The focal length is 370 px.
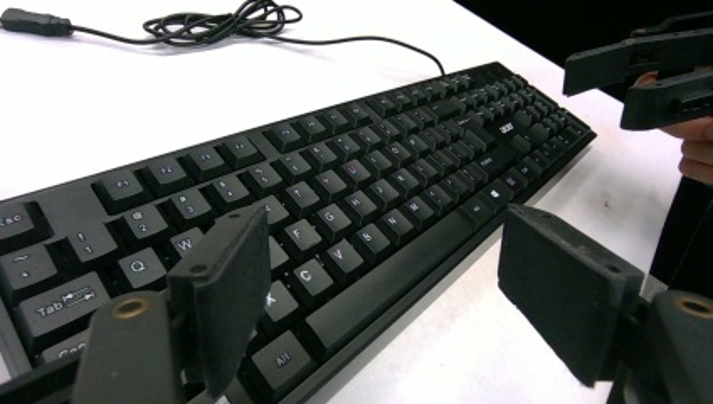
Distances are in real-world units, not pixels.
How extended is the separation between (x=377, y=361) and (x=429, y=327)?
3.4cm

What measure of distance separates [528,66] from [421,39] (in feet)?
0.51

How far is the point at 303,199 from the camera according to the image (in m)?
0.18

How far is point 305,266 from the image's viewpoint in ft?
0.51

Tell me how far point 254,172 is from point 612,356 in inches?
6.14

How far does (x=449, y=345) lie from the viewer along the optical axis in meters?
0.17

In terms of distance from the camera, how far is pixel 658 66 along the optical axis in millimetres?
224

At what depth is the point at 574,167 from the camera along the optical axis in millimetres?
328

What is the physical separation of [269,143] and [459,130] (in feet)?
0.47

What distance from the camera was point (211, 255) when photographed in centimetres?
7.3

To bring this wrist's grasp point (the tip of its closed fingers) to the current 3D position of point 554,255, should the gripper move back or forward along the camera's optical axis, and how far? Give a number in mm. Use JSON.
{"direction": "back", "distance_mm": 35}

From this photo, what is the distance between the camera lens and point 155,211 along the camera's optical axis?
15.1 centimetres

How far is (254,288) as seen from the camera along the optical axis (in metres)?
0.09

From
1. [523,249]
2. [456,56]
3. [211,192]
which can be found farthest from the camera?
[456,56]

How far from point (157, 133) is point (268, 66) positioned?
0.12 meters

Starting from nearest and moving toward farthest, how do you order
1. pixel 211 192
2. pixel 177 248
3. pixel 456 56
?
pixel 177 248, pixel 211 192, pixel 456 56

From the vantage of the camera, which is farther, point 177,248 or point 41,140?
point 41,140

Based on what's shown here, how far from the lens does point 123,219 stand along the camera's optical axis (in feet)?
0.48

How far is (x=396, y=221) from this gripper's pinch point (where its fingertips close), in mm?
77

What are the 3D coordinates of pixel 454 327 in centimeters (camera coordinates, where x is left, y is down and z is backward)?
(-4.9, 6.2, -18.2)

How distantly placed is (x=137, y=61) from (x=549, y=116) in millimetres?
340

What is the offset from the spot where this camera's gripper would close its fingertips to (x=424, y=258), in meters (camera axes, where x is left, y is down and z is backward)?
(-0.024, 0.021, -0.069)

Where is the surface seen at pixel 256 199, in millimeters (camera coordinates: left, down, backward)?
(48, -1, -176)

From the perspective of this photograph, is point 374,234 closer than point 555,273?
No

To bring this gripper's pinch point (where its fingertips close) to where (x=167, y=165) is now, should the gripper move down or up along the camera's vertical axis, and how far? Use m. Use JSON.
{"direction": "up", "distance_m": 0.024}

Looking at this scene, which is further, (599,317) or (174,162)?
(174,162)

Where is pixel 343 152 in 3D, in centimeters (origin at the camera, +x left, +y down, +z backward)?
(0.7, -2.9, -21.1)
